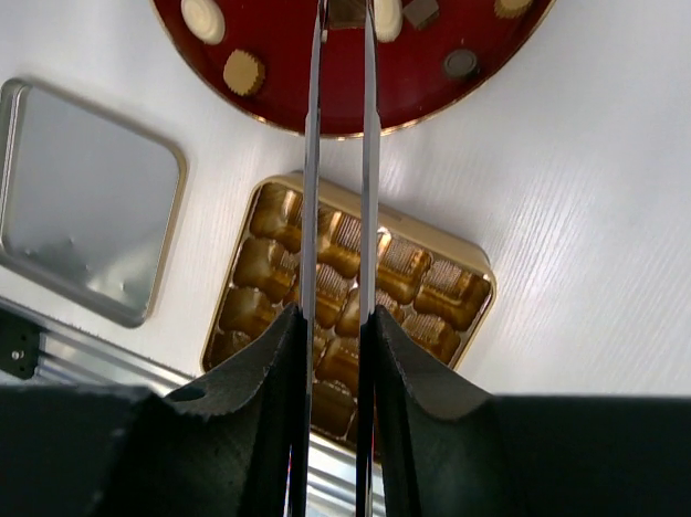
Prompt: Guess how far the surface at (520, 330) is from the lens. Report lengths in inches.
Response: 13.5

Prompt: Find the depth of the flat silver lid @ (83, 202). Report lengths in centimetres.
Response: 39.8

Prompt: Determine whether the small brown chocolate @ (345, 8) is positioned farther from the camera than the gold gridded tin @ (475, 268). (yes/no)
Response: No.

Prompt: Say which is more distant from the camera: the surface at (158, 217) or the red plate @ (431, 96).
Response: surface at (158, 217)

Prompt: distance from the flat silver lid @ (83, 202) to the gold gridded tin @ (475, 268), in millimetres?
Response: 353

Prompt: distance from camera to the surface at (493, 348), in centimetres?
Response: 35.1

